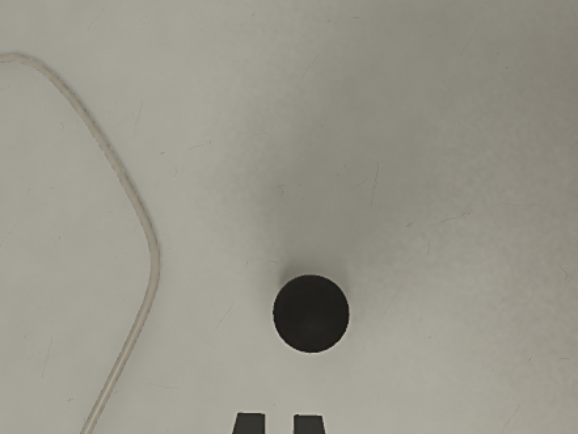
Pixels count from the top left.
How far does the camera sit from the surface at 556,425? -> 9.3 in
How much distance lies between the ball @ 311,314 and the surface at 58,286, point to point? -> 6.7 in
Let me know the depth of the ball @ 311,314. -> 9.0 in
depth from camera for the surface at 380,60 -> 11.3 in
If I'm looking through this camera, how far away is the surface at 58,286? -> 11.7 in
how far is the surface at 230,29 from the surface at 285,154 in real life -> 3.7 in
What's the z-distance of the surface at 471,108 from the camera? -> 10.7 in
